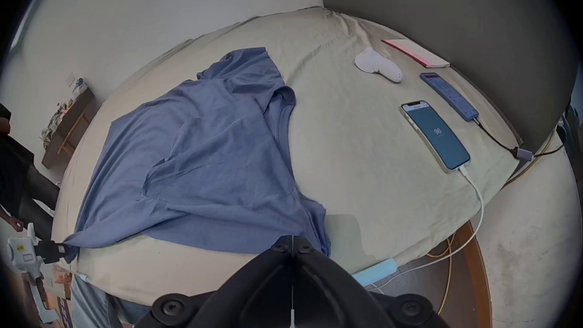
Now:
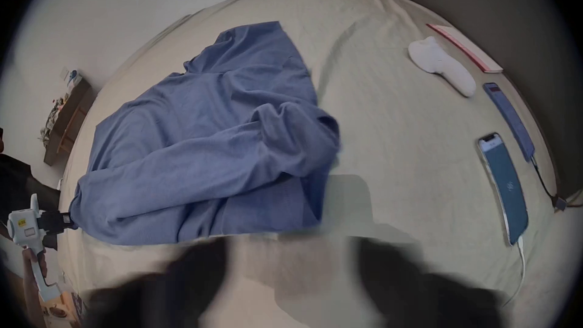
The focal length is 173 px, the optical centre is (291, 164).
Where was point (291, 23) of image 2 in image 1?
[274, 48]
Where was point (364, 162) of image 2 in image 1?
[309, 118]
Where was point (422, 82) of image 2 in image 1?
[359, 78]
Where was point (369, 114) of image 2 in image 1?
[316, 96]
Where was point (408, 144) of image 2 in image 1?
[340, 109]
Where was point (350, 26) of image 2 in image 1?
[316, 48]
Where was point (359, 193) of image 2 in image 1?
[305, 132]
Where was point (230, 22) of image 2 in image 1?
[229, 46]
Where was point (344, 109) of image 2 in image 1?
[301, 95]
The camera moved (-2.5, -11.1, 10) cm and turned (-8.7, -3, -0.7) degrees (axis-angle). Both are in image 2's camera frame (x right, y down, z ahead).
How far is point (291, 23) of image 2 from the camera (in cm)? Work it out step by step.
In image 1: (274, 48)
Lens distortion: too large to triangulate
Estimated depth ≈ 31.6 cm
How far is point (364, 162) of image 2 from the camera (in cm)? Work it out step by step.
In image 1: (309, 118)
Lens distortion: small
With the camera's turn undone = (309, 118) rotated by (8.7, 3, 0.7) degrees = (320, 88)
Disparity in y = 88 − 162 = -74 px
Pixels from centre = 88 − 164 = -76 px
Depth = (focal length × move down − pixels from centre × move ahead) / disparity = (173 × (-11.1) − (-76) × 10) / (-74) = (-1920.3 − (-760)) / (-74) = -1160.3 / (-74) = 15.7 cm
